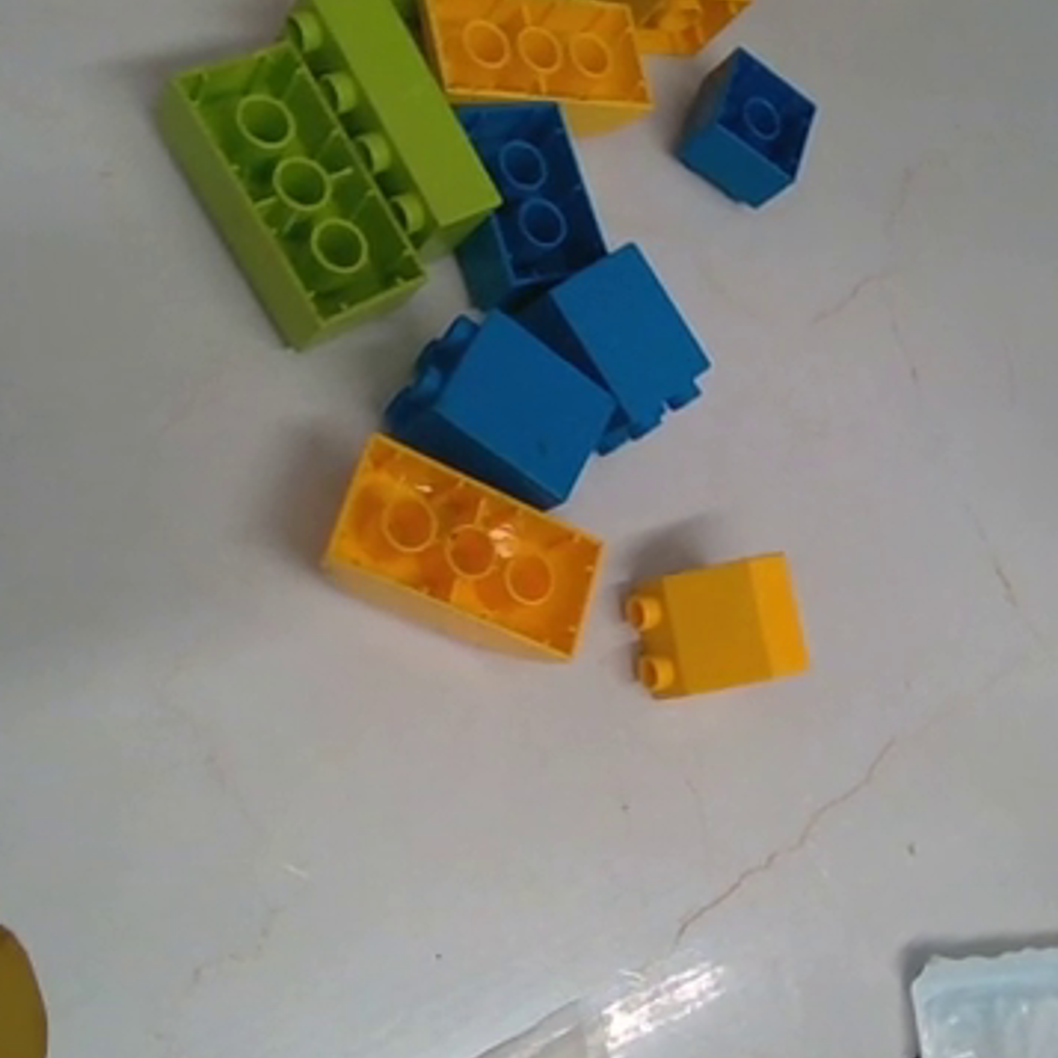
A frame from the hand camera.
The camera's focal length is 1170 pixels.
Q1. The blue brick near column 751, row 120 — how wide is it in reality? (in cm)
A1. 3.7

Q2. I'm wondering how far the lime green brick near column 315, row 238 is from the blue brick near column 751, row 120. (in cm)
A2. 15.3

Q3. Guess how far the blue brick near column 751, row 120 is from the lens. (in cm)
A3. 35.0

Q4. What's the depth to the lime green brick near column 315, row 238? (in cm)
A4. 26.2

